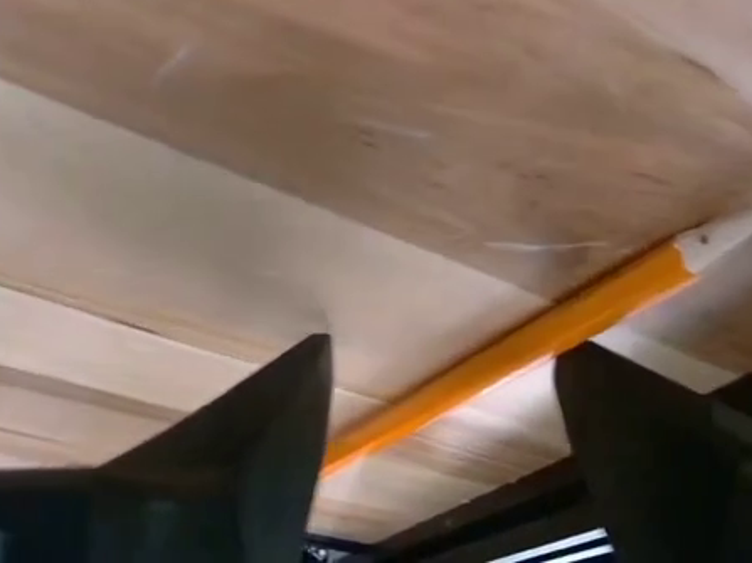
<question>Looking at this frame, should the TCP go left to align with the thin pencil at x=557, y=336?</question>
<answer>No.</answer>
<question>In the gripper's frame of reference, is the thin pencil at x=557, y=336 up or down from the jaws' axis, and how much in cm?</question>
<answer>You need 0.6 cm up.</answer>
